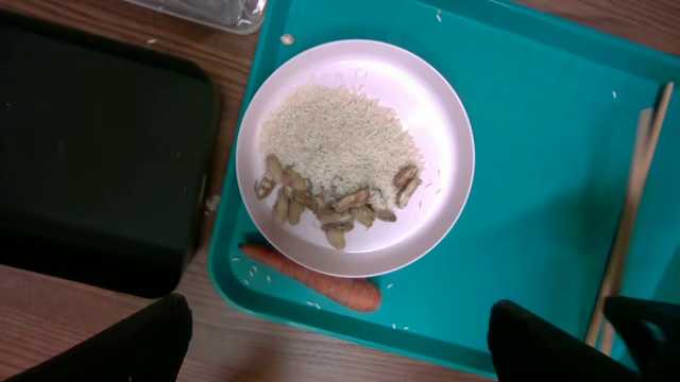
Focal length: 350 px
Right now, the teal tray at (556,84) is 281mm from the gripper tips.
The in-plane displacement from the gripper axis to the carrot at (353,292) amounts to 11mm to the right and 132mm down.
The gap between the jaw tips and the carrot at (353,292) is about 203mm.
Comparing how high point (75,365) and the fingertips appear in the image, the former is lower.
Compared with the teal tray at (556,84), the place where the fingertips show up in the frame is lower.
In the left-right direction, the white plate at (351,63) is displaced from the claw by 8mm to the right.
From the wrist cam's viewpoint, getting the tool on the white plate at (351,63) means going up.
